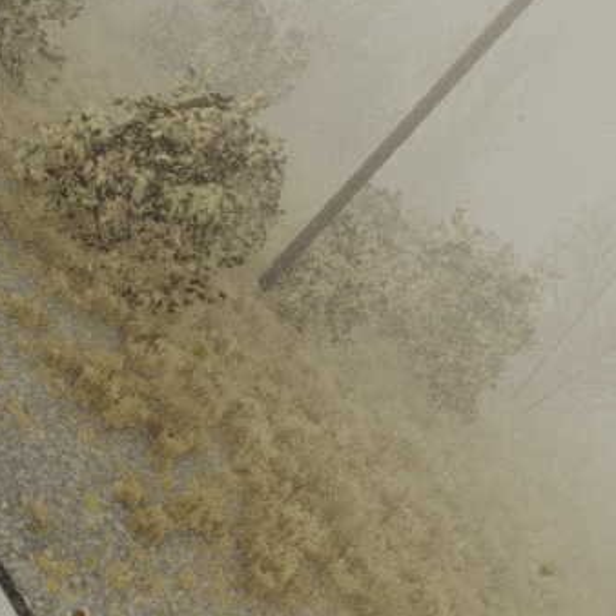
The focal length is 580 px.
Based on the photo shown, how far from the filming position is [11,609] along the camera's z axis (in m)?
3.87

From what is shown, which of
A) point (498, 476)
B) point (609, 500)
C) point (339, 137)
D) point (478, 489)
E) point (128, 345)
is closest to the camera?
point (128, 345)

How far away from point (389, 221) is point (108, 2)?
1413cm

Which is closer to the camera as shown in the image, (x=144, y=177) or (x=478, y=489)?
(x=144, y=177)

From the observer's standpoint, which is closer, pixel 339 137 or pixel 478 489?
pixel 478 489

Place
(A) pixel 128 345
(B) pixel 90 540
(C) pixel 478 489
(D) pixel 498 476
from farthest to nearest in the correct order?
(D) pixel 498 476
(C) pixel 478 489
(A) pixel 128 345
(B) pixel 90 540

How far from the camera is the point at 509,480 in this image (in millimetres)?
12687

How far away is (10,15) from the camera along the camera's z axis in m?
9.08

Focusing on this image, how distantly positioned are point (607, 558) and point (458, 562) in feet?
21.5

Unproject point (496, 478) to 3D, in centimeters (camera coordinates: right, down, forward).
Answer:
(382, 357, 1275)

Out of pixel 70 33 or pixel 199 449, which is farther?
pixel 70 33

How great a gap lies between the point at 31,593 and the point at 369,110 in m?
26.5

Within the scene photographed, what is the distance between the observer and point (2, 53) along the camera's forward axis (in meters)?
9.43

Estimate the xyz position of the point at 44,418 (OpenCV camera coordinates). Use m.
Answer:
(-2.66, 1.11, 5.52)

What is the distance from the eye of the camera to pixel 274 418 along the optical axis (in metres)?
8.29

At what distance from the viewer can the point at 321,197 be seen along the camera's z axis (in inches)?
842

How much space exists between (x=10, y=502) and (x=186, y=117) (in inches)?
201

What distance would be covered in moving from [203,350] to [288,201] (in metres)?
16.1

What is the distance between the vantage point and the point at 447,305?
13911mm

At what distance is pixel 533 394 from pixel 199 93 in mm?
14529

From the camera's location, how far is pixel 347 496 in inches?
303

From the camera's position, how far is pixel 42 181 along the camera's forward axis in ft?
26.5

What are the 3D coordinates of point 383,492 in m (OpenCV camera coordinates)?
(1.11, 2.86, 9.18)
